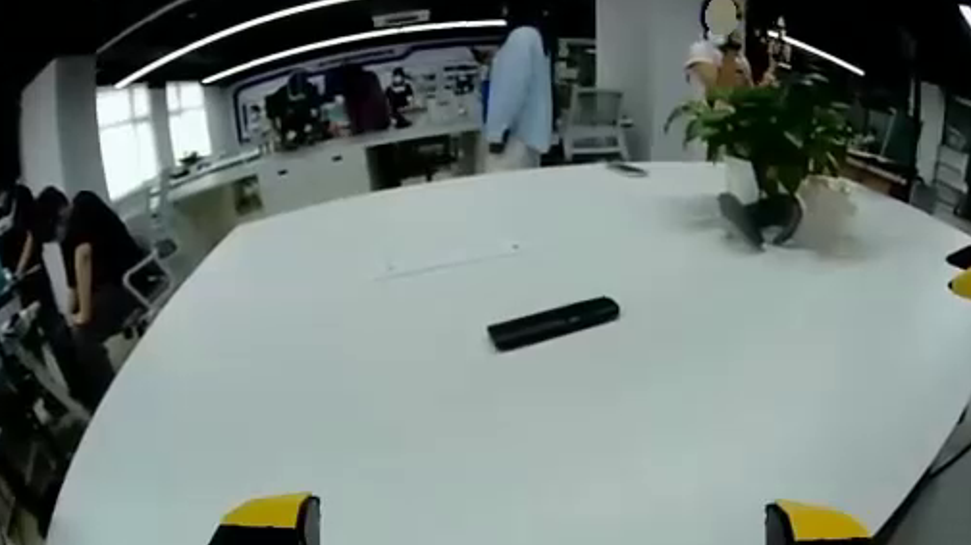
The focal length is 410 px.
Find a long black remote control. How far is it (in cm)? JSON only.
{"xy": [517, 334], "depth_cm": 42.1}
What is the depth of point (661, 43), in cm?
243.2
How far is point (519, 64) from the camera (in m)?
1.602
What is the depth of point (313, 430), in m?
0.308
